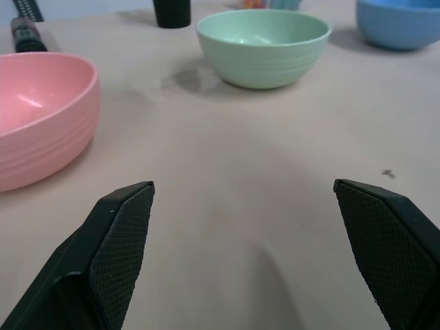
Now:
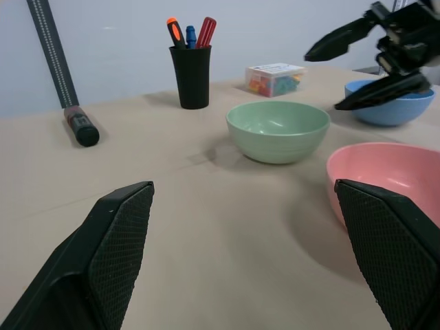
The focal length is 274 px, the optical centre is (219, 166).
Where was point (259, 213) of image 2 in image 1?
[231, 145]
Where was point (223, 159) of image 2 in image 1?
[197, 82]
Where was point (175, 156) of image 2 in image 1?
[141, 79]
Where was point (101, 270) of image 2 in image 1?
on the gripper
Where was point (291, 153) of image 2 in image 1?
[278, 74]
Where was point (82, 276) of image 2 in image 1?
on the gripper
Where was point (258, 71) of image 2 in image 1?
out of view
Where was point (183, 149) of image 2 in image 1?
[151, 71]
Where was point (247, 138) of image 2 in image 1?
[224, 51]
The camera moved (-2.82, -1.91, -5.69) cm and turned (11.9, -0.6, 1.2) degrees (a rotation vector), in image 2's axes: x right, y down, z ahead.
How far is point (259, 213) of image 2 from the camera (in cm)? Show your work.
Same point in image 1: (231, 145)
Lens distortion: small
Without the rotation = (231, 145) rotated by (-11.9, 0.6, -1.2) degrees = (234, 202)
Disparity in x = 234 − 259 = -25 px
Pixels from centre = 234 − 219 = 15 px
Depth = (focal length × move right − pixels from centre × move ahead) ÷ disparity = (274 × (-2.82) − 15 × (-5.69)) ÷ (-25) = (-772.68 − (-85.35)) ÷ (-25) = -687.33 ÷ (-25) = 27.5 cm
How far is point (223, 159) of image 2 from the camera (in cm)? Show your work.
Same point in image 1: (197, 82)
Lens distortion: small
Without the rotation = (197, 82) rotated by (-11.9, 0.6, -1.2) degrees = (200, 142)
Disparity in x = 200 − 223 = -23 px
Pixels from centre = 200 − 219 = -19 px
Depth = (focal length × move right − pixels from centre × move ahead) ÷ disparity = (274 × (-2.82) − (-19) × (-5.69)) ÷ (-23) = (-772.68 − 108.11) ÷ (-23) = -880.79 ÷ (-23) = 38.3 cm
